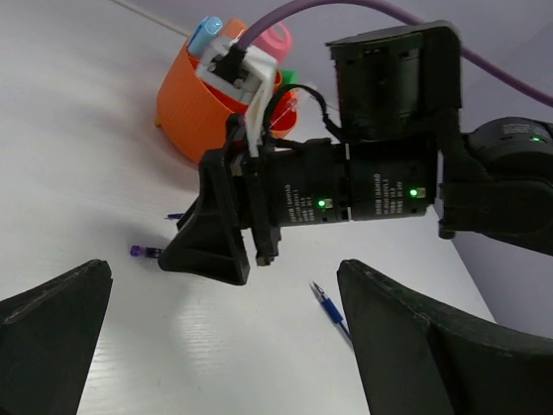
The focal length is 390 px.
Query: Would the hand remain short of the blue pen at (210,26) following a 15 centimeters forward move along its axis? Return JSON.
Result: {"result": true}
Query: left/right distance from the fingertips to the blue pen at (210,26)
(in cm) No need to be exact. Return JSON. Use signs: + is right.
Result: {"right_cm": -2}
